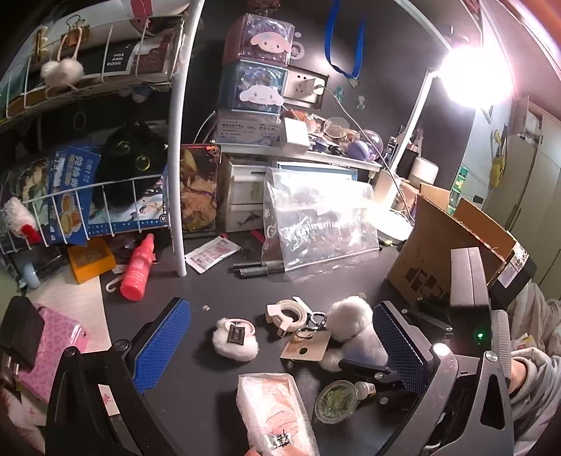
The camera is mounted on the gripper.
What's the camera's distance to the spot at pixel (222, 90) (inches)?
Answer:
11.8 in.
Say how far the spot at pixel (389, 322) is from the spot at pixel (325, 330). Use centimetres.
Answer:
14.5 cm.
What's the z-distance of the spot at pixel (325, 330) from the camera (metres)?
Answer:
0.221 m.
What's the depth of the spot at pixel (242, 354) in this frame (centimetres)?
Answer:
19.0 cm.
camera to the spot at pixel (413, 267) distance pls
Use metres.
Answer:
0.297 m.
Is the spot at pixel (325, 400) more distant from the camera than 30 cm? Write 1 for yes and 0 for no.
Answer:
0
